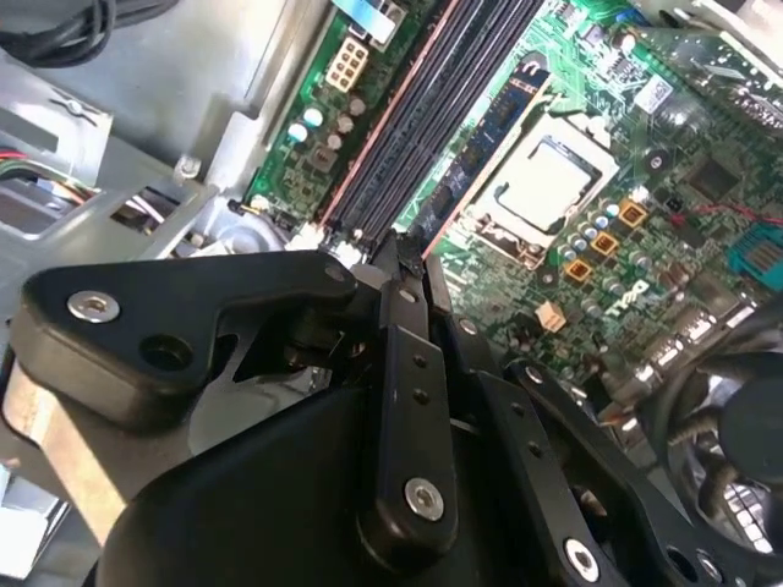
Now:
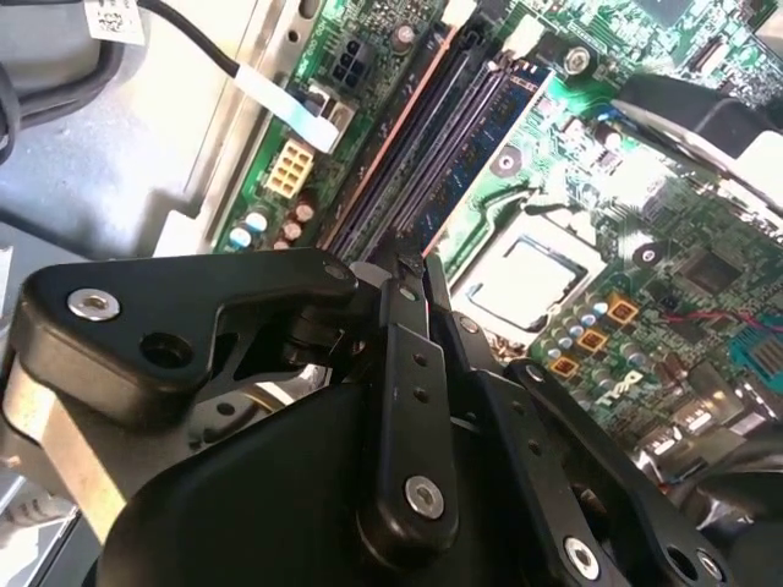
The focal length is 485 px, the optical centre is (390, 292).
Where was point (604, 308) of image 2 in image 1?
[616, 211]
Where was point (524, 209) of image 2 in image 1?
[547, 112]
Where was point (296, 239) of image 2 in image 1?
[348, 132]
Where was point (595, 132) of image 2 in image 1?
[612, 40]
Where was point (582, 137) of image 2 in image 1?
[601, 44]
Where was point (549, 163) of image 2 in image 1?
[571, 69]
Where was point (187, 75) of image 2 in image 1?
out of view
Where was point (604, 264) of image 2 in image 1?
[617, 168]
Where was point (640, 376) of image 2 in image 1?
[646, 285]
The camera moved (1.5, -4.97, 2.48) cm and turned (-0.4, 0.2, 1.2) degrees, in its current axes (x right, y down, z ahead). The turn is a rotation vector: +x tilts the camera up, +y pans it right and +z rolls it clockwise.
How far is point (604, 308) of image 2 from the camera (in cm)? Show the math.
In image 1: (616, 211)
Lens distortion: small
With the camera's turn undone = (616, 211) rotated by (0.4, -0.2, -1.2) degrees = (612, 203)
Disparity in y = 203 − 308 = -105 px
Pixels from centre = 203 − 292 = -89 px
Depth = (focal length × move down − pixels from centre × move ahead) ÷ disparity = (485 × (-4.97) − (-89) × 2.48) ÷ (-105) = (-2410.45 − (-220.72)) ÷ (-105) = -2189.73 ÷ (-105) = 20.9 cm
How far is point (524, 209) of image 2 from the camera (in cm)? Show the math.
In image 1: (547, 112)
Lens distortion: small
With the camera's turn undone = (547, 112) rotated by (0.4, -0.2, -1.2) degrees = (542, 105)
Disparity in y = 105 − 209 = -104 px
Pixels from centre = 105 − 292 = -187 px
Depth = (focal length × move down − pixels from centre × move ahead) ÷ disparity = (485 × (-4.97) − (-187) × 2.48) ÷ (-104) = (-2410.45 − (-463.76)) ÷ (-104) = -1946.69 ÷ (-104) = 18.7 cm
